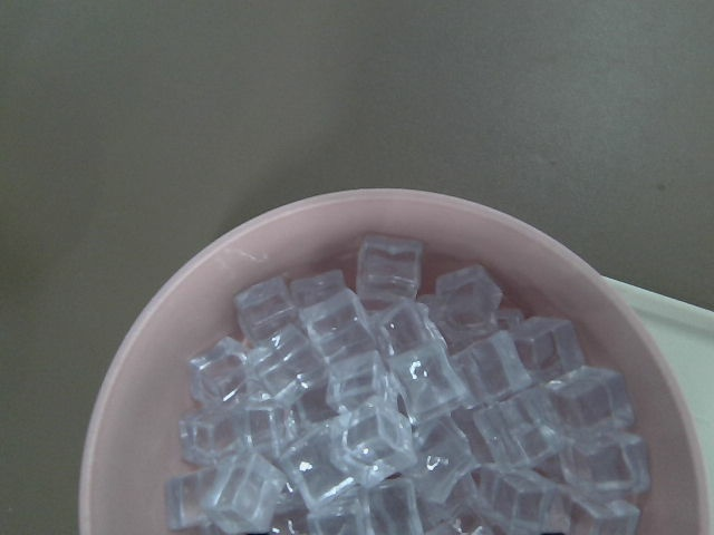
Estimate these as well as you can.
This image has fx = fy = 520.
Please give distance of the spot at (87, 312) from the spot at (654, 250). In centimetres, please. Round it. 31 centimetres
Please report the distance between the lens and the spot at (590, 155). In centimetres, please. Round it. 27 centimetres
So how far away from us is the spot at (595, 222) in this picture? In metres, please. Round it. 0.27 metres
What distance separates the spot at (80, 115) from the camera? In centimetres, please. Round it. 31 centimetres
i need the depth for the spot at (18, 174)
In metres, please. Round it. 0.31 metres
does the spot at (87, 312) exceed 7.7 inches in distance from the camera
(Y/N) Y
